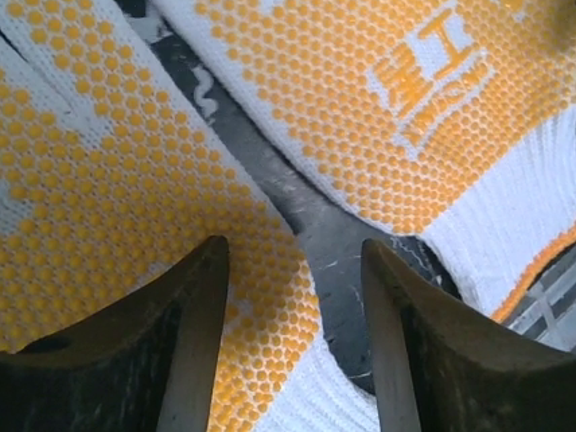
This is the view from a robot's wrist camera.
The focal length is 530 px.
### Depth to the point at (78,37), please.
Approximately 0.123 m.

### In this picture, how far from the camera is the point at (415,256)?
Approximately 0.192 m.

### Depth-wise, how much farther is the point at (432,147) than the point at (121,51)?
Approximately 0.043 m.

